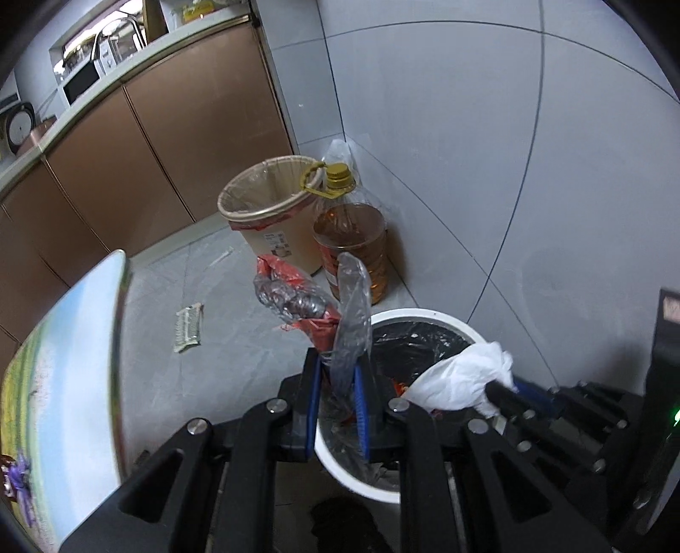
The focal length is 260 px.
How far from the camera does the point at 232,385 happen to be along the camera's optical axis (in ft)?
1.944

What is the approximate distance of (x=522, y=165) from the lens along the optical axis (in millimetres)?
180

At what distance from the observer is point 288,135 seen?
77.6cm

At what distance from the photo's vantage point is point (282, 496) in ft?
1.295

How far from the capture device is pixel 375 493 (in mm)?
213

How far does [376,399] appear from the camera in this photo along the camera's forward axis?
0.264ft

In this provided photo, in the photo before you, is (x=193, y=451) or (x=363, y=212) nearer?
(x=193, y=451)

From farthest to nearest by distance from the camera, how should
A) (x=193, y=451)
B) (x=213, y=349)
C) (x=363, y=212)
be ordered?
(x=213, y=349), (x=363, y=212), (x=193, y=451)

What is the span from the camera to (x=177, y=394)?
59.0 centimetres

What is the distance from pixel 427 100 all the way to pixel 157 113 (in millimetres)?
805

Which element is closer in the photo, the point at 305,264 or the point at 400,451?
the point at 400,451

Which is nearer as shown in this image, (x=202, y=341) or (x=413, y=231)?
(x=413, y=231)

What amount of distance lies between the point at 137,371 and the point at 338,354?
0.897 m

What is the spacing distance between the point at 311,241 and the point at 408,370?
383 mm

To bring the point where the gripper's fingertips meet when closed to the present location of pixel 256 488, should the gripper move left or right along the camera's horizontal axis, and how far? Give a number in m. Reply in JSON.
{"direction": "left", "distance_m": 0.018}

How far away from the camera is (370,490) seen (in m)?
0.216

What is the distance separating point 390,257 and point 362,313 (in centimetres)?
64.0

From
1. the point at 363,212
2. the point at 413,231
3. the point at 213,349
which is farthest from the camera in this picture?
the point at 213,349

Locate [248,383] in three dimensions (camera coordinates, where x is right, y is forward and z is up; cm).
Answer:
(-21.9, 59.0, -24.1)

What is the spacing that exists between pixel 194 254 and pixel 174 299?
217mm

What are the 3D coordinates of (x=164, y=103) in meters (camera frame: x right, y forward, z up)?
(-0.542, 0.531, 0.573)

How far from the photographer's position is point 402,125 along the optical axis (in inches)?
14.17

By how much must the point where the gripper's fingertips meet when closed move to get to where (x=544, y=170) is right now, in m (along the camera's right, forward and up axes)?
(0.180, 0.026, 0.135)

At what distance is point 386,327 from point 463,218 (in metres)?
0.185

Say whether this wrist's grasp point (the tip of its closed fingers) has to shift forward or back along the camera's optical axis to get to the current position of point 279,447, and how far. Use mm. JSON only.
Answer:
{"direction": "back", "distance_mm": 67}

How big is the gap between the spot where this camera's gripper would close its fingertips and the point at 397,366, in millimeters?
315

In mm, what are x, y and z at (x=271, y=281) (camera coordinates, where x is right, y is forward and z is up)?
(-31, 122, 2)
